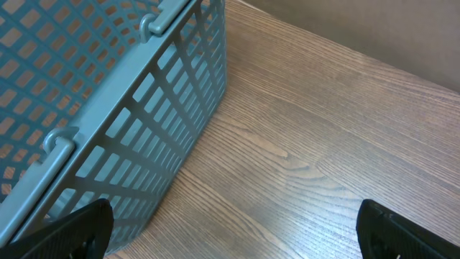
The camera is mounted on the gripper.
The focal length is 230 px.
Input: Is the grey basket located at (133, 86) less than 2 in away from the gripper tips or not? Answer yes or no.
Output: no
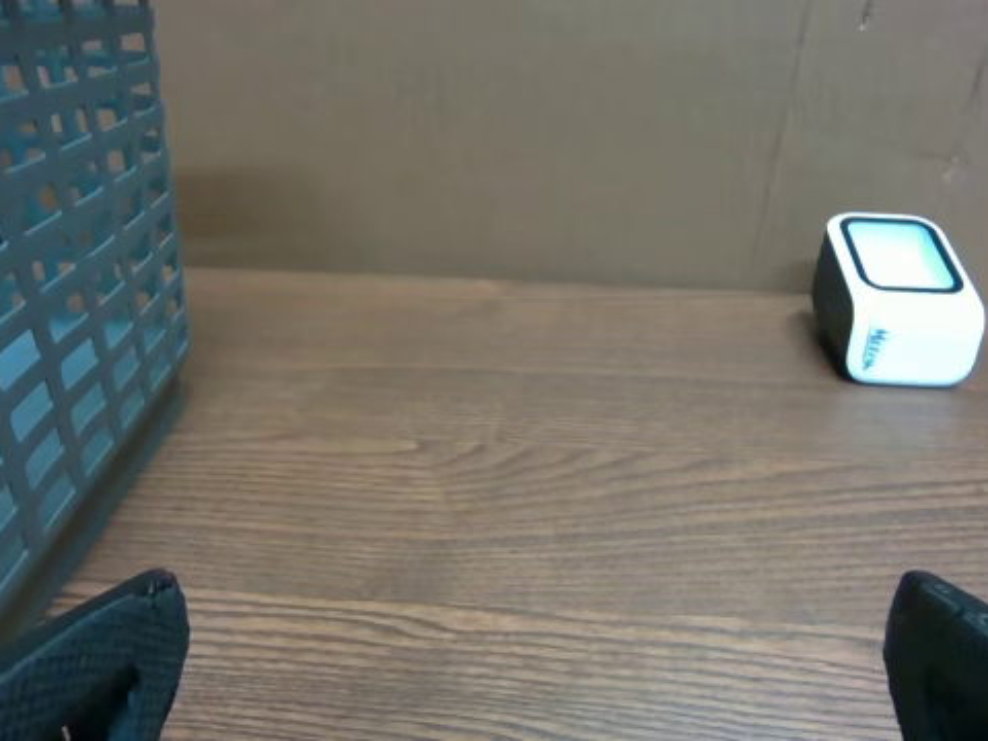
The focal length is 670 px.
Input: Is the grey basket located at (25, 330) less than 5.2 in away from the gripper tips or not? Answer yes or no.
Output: no
